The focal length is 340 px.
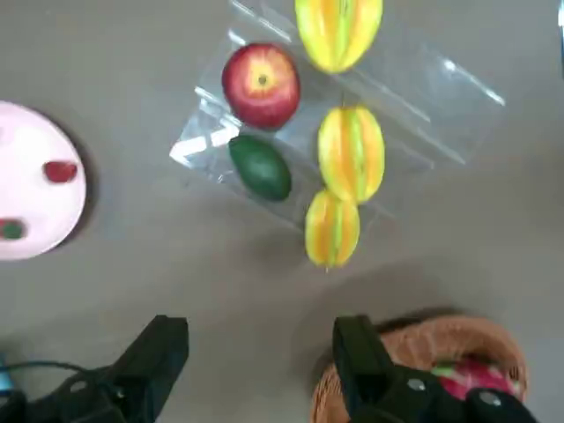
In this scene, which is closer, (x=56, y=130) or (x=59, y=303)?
(x=56, y=130)

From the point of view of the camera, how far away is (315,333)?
1.777ft

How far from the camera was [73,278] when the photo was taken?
1.588 ft

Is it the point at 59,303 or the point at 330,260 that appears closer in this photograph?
the point at 330,260

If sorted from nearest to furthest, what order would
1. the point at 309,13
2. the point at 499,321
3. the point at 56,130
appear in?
the point at 309,13 < the point at 56,130 < the point at 499,321

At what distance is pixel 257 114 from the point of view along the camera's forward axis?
0.322 m

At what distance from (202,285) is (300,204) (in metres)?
0.190

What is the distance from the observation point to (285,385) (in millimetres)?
554

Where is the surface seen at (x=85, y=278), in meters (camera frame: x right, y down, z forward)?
(-0.287, 0.090, 0.486)

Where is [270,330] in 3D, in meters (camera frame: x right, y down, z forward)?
(-0.022, 0.180, 0.532)

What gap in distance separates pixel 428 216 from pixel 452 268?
3.90 inches

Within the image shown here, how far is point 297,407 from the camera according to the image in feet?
1.851

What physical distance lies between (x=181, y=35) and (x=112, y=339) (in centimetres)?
44.4

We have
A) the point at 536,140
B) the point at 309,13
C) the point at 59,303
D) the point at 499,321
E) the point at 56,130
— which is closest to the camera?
the point at 309,13

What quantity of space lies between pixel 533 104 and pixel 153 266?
616 millimetres

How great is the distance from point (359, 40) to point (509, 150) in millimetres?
378

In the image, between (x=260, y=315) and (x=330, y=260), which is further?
(x=260, y=315)

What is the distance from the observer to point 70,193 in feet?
1.487

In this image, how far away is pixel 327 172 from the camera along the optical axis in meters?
0.361

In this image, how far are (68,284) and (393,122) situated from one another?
1.716 feet

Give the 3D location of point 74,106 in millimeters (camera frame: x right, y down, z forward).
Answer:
(-275, -143, 443)

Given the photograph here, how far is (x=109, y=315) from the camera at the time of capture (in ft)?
1.640

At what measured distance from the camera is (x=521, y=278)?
1.852 feet
